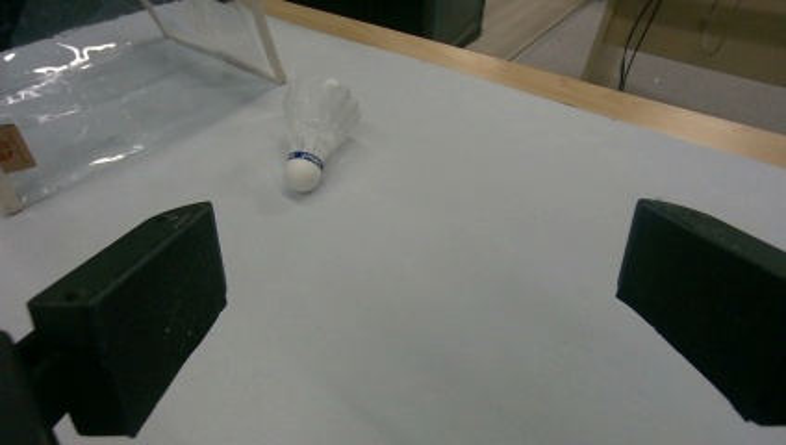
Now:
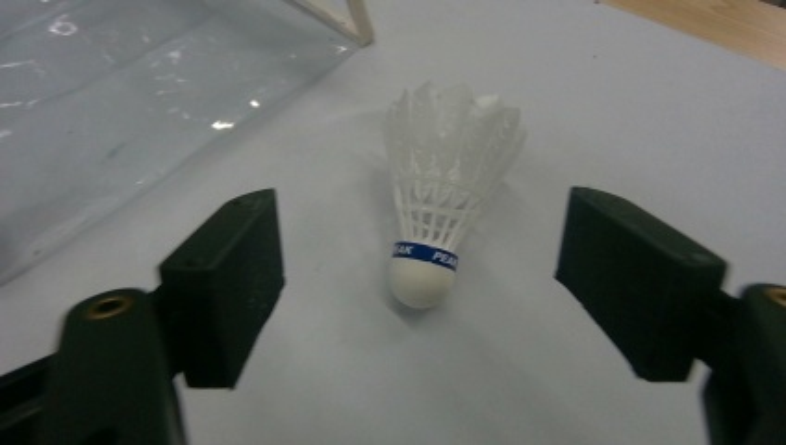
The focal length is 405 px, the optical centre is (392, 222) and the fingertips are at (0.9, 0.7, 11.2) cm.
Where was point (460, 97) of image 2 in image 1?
[320, 82]
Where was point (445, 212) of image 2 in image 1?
[313, 136]
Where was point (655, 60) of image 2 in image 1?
[452, 87]
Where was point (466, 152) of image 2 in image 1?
[320, 106]
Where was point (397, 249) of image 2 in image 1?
[289, 156]
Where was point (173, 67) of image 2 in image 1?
[152, 97]
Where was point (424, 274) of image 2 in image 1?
[303, 167]
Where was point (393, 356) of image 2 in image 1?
[287, 219]
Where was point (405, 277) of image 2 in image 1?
[293, 170]
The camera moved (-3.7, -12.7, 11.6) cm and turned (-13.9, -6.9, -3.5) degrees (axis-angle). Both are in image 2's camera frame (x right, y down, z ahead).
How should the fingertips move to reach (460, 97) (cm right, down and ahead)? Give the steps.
In image 1: (320, 82)
Lens distortion: small
Corrected for the turn = (320, 82) rotated by (13.9, 6.9, 3.5) degrees = (377, -41)
Parallax in y = -41 - 97 = -138 px
Pixels from centre = -41 - 222 = -263 px
Depth = (focal length * move down - pixels from centre * move ahead) / parallax = (405 * (-12.7) - (-263) * 11.6) / (-138) = (-5143.5 - (-3050.8)) / (-138) = -2092.7 / (-138) = 15.2 cm
Right of the camera = (x - centre x) * depth / focal length = (460 - 392) * 15.2 / 405 = 2.6 cm
Down from the camera = (y - centre y) * depth / focal length = (97 - 222) * 15.2 / 405 = -4.7 cm
Offset = (right, down, depth) - fingertips = (2.6, -4.7, 15.2) - (0.9, 0.7, 11.2) = (1.7, -5.4, 4.0) cm
Between the fingers? no
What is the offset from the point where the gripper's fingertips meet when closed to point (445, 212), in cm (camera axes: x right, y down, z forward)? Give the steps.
In image 1: (313, 136)
Lens distortion: small
Corrected for the turn = (313, 136) rotated by (13.9, 6.9, 3.5) degrees = (367, 24)
Parallax in y = 24 - 212 = -188 px
Pixels from centre = 24 - 222 = -198 px
Depth = (focal length * move down - pixels from centre * move ahead) / parallax = (405 * (-12.7) - (-198) * 11.6) / (-188) = (-5143.5 - (-2296.8)) / (-188) = -2846.7 / (-188) = 15.1 cm
Right of the camera = (x - centre x) * depth / focal length = (445 - 392) * 15.1 / 405 = 2.0 cm
Down from the camera = (y - centre y) * depth / focal length = (212 - 222) * 15.1 / 405 = -0.4 cm
Offset = (right, down, depth) - fingertips = (2.0, -0.4, 15.1) - (0.9, 0.7, 11.2) = (1.1, -1.1, 3.9) cm
Between the fingers? no
